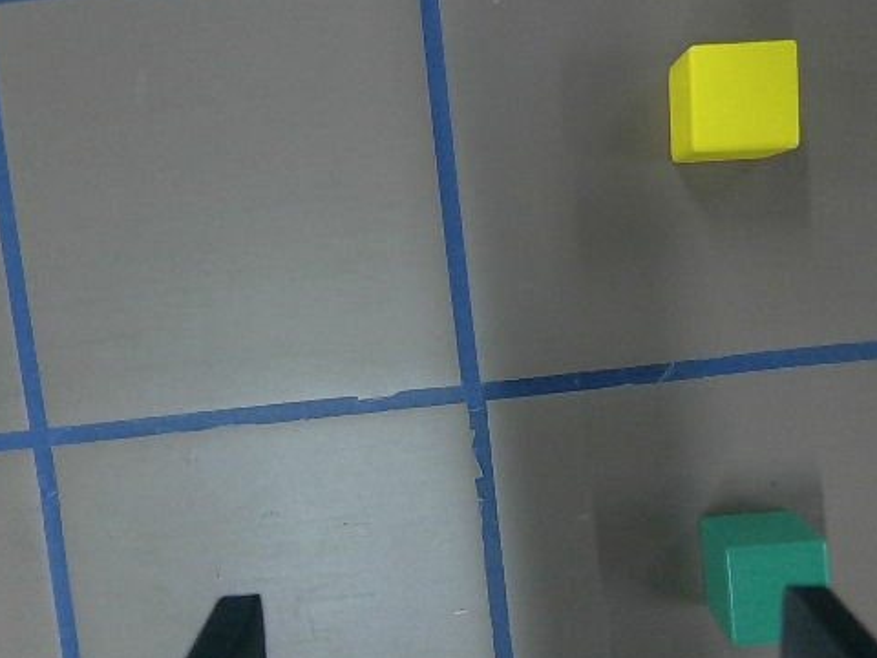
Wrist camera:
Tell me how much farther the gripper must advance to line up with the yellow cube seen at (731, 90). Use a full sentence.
Along the gripper's pointing direction, the yellow cube seen at (731, 90) lies ahead of the fingertips by 24.7 cm.
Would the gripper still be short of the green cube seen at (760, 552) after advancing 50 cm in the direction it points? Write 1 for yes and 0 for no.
0
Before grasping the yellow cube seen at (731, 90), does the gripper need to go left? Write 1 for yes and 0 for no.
0
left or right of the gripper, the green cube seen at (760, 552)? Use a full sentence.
In the photo, the green cube seen at (760, 552) is found to the right of the gripper.
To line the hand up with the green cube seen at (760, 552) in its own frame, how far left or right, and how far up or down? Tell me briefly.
Move 13.4 cm to the right and 8.9 cm down.
